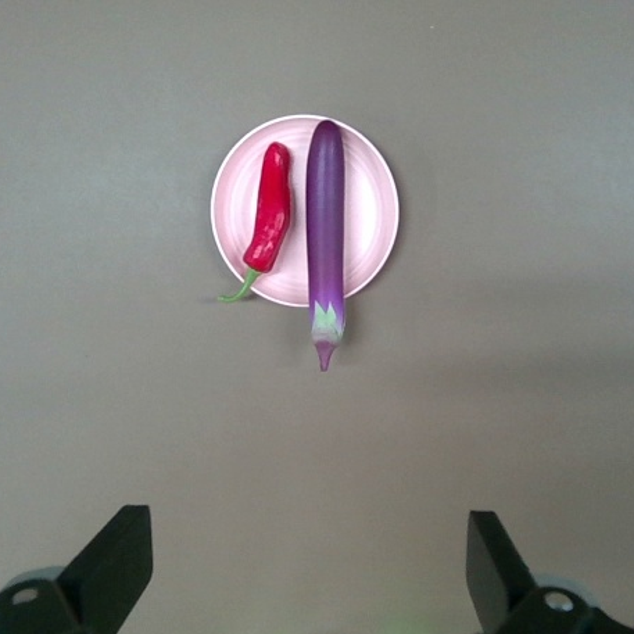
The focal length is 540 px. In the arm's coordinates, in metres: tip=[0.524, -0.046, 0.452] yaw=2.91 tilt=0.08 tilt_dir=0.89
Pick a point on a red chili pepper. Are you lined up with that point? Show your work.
Red chili pepper: pixel (273, 200)
Going straight down, the gripper lands at: (349, 329)
Gap right in the picture: about -0.073 m
Gap up in the picture: about 0.140 m
Picture right, in the arm's axes = (cos(yaw), sin(yaw)) = (cos(2.91), sin(2.91)) = (-0.973, 0.230)
Picture up, in the arm's axes = (-sin(yaw), cos(yaw)) = (-0.230, -0.973)
Move = gap right * picture right + gap up * picture up = -0.073 * (-0.973, 0.230) + 0.140 * (-0.230, -0.973) = (0.039, -0.153) m
Goal = tip + move = (0.524, -0.046) + (0.039, -0.153) = (0.563, -0.199) m
Distance to move = sqrt(0.039^2 + (-0.153)^2) = 0.158 m
Lined up (within 0.02 m)? 0.158 >= 0.02, so no
